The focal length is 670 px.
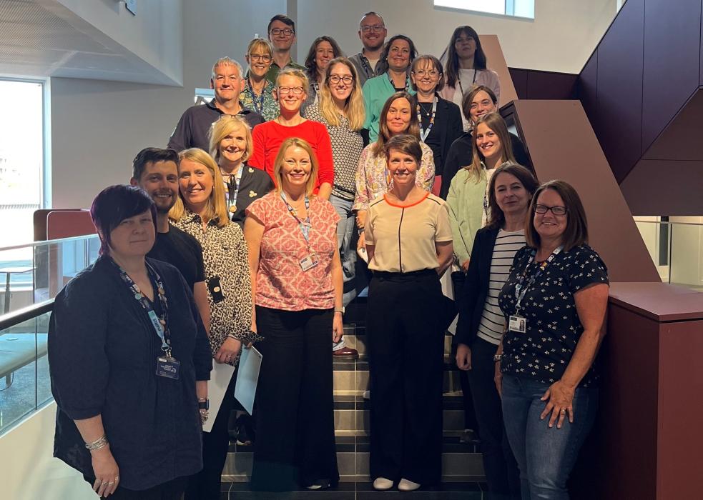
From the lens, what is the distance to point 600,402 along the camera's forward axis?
2553mm

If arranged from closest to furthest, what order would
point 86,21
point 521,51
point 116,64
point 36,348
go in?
point 36,348, point 86,21, point 116,64, point 521,51

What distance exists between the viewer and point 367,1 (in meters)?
9.25

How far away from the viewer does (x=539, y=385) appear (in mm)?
2443

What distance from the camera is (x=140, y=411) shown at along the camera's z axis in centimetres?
187

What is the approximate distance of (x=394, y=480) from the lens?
3244mm

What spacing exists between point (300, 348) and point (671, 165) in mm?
4627

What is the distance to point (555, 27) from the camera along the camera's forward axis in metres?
10.1

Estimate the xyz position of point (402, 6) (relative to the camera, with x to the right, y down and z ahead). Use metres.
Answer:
(0.73, -3.43, 9.48)

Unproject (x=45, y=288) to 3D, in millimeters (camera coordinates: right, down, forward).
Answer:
(-1492, 190, 3277)

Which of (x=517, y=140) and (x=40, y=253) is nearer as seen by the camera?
(x=40, y=253)

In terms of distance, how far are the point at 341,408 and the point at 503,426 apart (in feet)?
3.40

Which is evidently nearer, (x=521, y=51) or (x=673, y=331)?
(x=673, y=331)

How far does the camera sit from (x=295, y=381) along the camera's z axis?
122 inches

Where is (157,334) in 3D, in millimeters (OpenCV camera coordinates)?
(-546, 239, 1895)

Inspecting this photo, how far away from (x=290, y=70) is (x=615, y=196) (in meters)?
1.86

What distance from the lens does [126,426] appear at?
1854mm

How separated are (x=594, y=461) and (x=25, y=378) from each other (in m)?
2.21

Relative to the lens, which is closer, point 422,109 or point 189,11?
point 422,109

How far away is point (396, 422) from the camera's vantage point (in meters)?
3.20

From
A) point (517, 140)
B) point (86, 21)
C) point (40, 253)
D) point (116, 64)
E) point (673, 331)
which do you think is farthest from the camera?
point (116, 64)

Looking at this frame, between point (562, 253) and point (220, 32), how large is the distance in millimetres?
7891

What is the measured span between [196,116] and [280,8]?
6171mm
